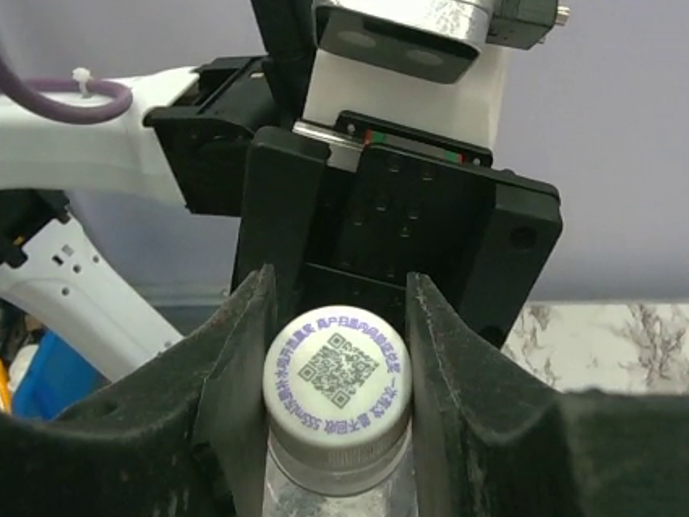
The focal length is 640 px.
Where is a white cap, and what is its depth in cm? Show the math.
Pixel: (338, 368)
Opposite edges: (337, 307), (337, 495)
Span in the image = 495 - 307 = 188 px
True span ≈ 3.6 cm
Distance = focal length × true span / span in the image = 640 × 3.6 / 188 = 12.3 cm
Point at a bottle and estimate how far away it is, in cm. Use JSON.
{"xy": [341, 511], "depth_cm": 13.3}
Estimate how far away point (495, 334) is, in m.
0.197
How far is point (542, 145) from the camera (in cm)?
67.6
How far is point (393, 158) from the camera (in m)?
0.185
